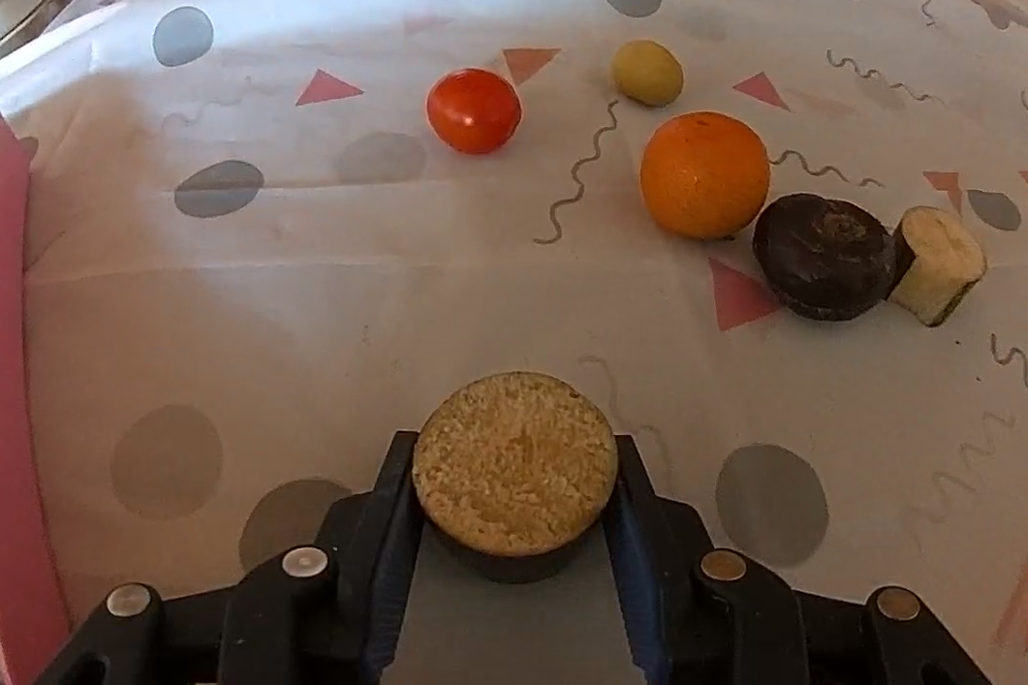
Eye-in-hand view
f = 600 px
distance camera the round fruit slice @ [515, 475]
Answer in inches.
around 3.9 inches

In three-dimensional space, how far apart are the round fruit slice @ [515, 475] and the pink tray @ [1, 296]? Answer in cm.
around 15.4 centimetres

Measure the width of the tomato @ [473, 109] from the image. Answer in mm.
around 30 millimetres

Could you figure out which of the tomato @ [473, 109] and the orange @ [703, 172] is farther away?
the tomato

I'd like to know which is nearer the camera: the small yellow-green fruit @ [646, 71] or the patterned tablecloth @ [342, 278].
the patterned tablecloth

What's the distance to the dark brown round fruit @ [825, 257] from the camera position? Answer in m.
around 0.147 metres

